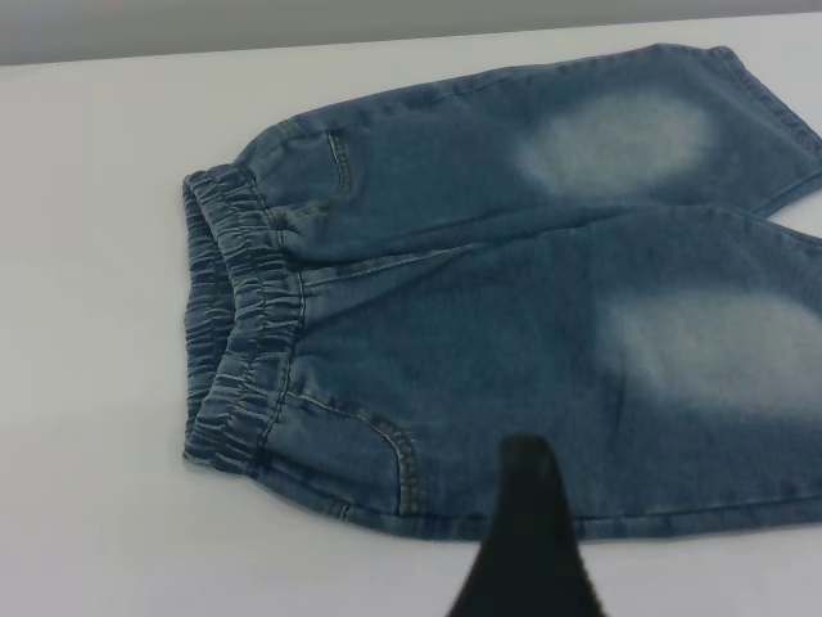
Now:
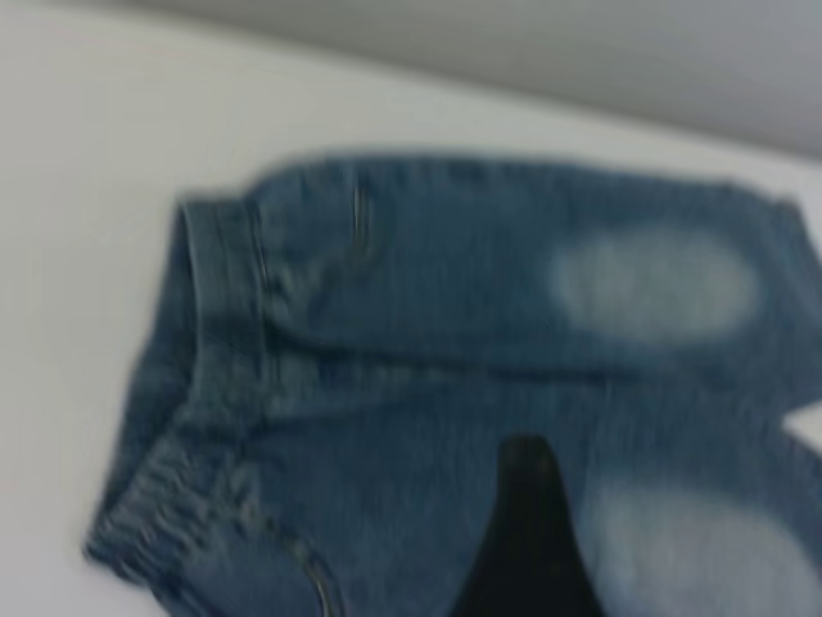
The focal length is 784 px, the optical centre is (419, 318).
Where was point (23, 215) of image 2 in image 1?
[60, 228]
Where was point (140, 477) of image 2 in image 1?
[213, 389]
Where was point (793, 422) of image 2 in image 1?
[774, 220]
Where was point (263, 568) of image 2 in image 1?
[336, 432]
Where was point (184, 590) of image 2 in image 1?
[274, 460]
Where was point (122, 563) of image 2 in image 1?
[219, 455]
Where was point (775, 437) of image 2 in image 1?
[759, 228]
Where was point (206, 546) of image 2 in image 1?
[282, 422]
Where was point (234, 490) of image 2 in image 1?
[294, 381]
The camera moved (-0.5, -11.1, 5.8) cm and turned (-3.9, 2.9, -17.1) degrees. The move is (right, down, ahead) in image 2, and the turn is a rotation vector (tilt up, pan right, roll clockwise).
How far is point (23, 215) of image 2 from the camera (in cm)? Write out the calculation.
Match in image 1: (60, 228)
Lens distortion: small
Without the rotation = (60, 228) rotated by (3.9, -2.9, 17.1) degrees = (58, 59)
Shift in y = 59 - 215 = -156 px
Pixels from centre = 59 - 318 = -259 px
Depth = (focal length × move down - pixels from centre × move ahead) / shift = (784 × (-11.1) - (-259) × 5.8) / (-156) = (-8702.4 - (-1502.2)) / (-156) = -7200.2 / (-156) = 46.2 cm
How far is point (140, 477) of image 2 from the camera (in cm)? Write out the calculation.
Match in image 1: (213, 389)
Lens distortion: small
Without the rotation = (213, 389) rotated by (3.9, -2.9, 17.1) degrees = (167, 266)
Shift in y = 266 - 477 = -211 px
Pixels from centre = 266 - 318 = -52 px
Depth = (focal length × move down - pixels from centre × move ahead) / shift = (784 × (-11.1) - (-52) × 5.8) / (-211) = (-8702.4 - (-301.6)) / (-211) = -8400.8 / (-211) = 39.8 cm
